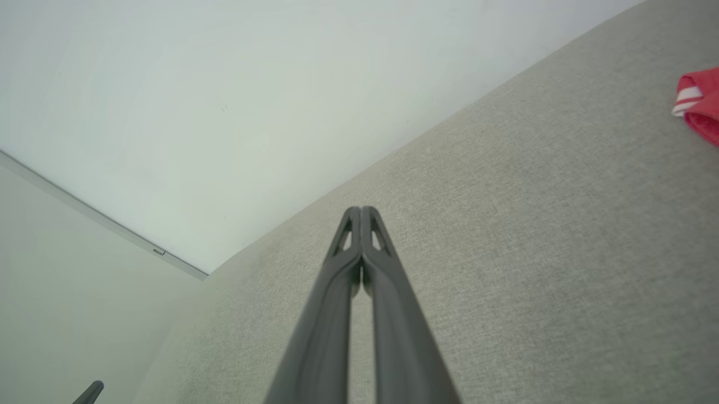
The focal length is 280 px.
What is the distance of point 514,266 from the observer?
0.197 metres

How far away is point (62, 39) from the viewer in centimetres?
57.8

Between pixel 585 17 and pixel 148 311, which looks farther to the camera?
pixel 148 311

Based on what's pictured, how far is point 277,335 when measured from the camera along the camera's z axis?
0.322 meters

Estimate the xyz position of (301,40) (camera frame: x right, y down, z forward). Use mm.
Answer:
(-112, -312, 538)

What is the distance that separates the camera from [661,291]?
0.454ft

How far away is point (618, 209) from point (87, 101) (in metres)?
1.031

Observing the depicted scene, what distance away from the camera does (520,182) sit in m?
0.241

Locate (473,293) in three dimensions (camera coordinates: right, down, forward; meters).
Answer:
(0.086, 0.071, 0.203)

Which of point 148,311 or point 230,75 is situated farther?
point 148,311

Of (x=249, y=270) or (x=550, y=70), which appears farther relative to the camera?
(x=249, y=270)

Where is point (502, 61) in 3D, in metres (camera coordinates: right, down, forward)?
(0.277, -0.264, 0.520)

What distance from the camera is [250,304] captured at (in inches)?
16.33

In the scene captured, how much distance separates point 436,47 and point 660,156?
0.433 m

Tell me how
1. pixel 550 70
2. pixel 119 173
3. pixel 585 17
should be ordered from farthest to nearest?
pixel 119 173 > pixel 585 17 > pixel 550 70

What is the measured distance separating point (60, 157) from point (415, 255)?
1120mm

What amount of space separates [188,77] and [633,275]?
77.5cm

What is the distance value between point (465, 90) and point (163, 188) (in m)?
0.877

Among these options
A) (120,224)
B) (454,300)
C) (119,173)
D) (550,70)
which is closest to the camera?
(454,300)

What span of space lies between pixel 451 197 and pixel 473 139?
0.097 m

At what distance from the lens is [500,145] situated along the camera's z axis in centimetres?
29.3

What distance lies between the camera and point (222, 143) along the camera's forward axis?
0.701 meters

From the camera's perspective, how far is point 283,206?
0.809 m
